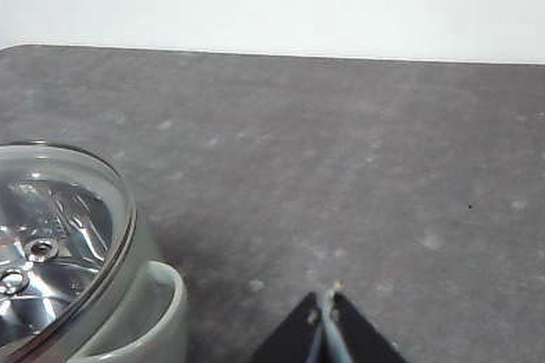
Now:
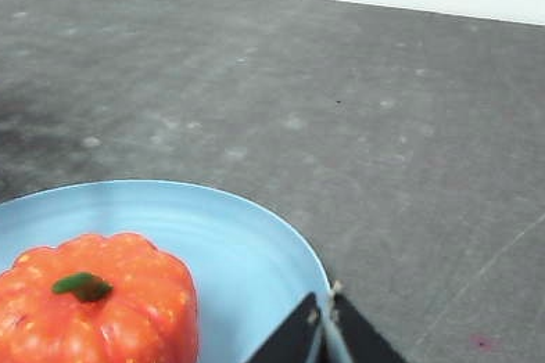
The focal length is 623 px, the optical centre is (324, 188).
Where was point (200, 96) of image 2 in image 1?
[340, 214]
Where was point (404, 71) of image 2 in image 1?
[530, 156]
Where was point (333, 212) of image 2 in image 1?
[486, 359]
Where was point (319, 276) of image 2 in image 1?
out of view
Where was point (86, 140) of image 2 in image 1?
[251, 283]
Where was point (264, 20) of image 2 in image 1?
[382, 99]
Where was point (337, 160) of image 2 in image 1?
[480, 288]
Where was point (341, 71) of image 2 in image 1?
[468, 163]
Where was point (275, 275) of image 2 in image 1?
out of view
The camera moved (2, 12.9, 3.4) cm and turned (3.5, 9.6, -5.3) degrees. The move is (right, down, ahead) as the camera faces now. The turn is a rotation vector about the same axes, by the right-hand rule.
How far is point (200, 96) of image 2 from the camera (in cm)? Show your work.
Match in image 1: (340, 214)
Lens distortion: small
With the camera's turn undone = (340, 214) rotated by (-3.5, -9.6, 5.3) degrees = (231, 249)
Shift in y = 249 - 96 = 153 px
Pixels from centre = 249 - 188 = 61 px
Depth = (focal length * move down - pixels from centre * move ahead) / shift = (623 * 12.9 - 61 * 3.4) / 153 = (8036.7 - 207.4) / 153 = 7829.3 / 153 = 51.2 cm
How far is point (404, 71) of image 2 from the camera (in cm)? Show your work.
Match in image 1: (530, 156)
Lens distortion: small
With the camera's turn undone = (530, 156) rotated by (-3.5, -9.6, 5.3) degrees = (420, 208)
Shift in y = 208 - 71 = 137 px
Pixels from centre = 208 - 188 = 20 px
Depth = (focal length * move down - pixels from centre * move ahead) / shift = (623 * 12.9 - 20 * 3.4) / 137 = (8036.7 - 68) / 137 = 7968.7 / 137 = 58.2 cm
